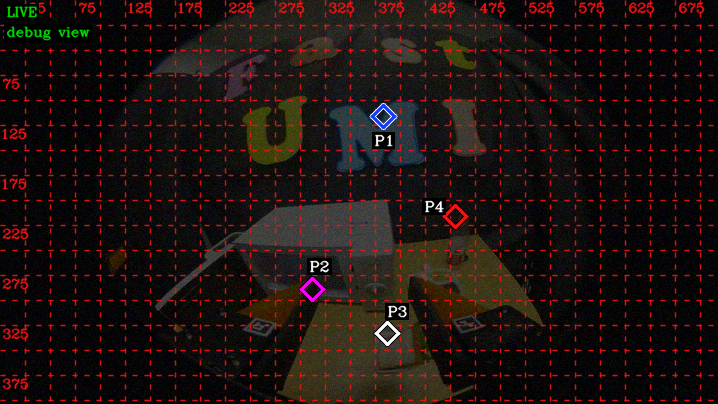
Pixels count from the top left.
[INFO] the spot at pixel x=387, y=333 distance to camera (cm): 33.1
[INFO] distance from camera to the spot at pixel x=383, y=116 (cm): 62.2
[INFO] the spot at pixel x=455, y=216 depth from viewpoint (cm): 72.2
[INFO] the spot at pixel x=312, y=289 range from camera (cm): 13.0
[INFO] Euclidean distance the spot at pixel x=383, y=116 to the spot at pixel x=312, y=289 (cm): 69.2
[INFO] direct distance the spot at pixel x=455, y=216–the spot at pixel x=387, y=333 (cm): 60.7
